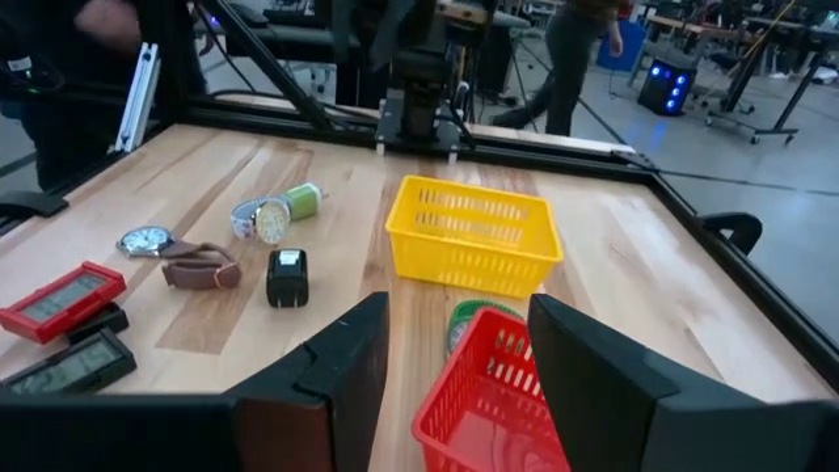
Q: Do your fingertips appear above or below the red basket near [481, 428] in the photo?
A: above
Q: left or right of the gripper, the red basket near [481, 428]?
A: right
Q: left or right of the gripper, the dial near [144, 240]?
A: left
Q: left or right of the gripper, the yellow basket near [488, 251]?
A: right
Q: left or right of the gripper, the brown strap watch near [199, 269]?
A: left
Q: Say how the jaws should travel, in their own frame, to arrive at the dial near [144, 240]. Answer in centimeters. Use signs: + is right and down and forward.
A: (-26.1, 8.2, 26.2)
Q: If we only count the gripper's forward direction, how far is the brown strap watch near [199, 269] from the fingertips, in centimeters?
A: 21.4
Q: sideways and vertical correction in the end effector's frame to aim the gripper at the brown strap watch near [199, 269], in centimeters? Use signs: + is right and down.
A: (-18.7, 8.8)
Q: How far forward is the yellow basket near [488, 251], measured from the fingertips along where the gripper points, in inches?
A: 9.4
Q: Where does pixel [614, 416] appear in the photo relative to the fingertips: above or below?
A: below
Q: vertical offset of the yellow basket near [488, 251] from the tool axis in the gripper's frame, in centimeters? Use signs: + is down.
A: 8.2
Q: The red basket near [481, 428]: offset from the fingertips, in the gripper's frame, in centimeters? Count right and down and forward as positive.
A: (3.0, 15.8, 11.9)
